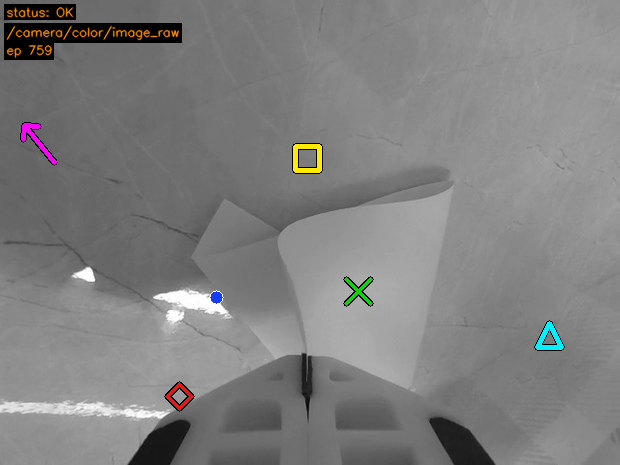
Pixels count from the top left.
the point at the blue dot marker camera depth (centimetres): 10.4
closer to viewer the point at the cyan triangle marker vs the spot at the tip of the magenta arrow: spot at the tip of the magenta arrow
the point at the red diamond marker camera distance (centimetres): 11.5
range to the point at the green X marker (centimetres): 12.8
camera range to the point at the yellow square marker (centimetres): 9.7
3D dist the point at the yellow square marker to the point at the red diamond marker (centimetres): 8.1
